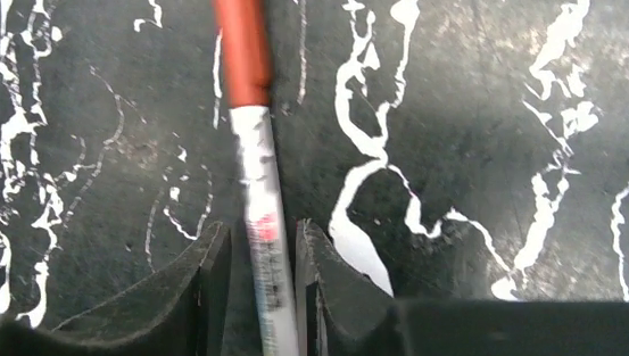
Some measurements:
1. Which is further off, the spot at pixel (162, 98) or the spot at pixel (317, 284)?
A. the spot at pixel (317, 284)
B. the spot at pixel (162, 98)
B
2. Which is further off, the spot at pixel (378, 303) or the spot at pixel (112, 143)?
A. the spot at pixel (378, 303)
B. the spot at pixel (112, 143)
B
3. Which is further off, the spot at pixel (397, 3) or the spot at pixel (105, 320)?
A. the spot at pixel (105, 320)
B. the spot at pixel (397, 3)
B
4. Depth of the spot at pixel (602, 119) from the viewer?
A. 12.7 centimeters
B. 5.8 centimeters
A
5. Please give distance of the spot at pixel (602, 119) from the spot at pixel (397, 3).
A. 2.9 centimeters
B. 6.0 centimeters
B
